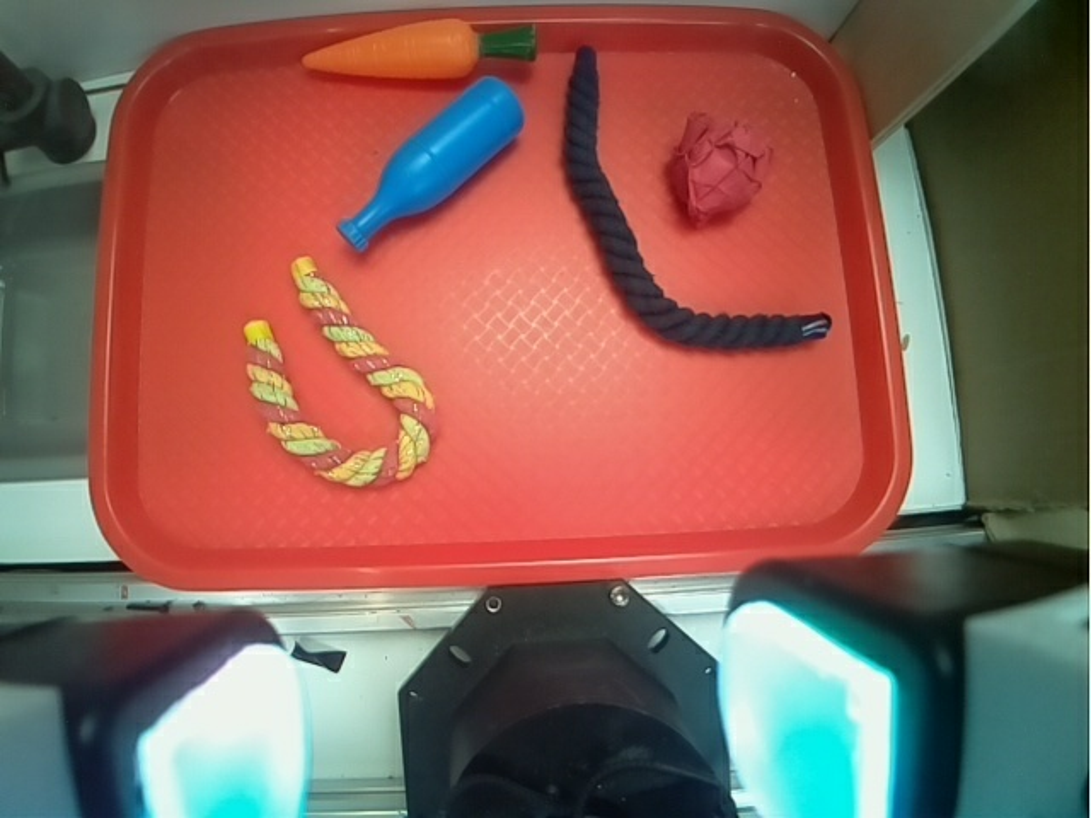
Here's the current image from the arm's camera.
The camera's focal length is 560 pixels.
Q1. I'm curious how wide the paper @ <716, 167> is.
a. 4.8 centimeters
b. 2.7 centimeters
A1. a.

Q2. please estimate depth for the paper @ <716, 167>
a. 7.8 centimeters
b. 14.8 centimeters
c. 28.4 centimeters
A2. c.

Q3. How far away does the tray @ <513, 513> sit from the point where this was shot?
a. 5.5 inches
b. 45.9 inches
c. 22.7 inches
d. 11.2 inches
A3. d.

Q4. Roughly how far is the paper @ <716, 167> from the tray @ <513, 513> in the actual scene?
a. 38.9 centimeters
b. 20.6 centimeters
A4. b.

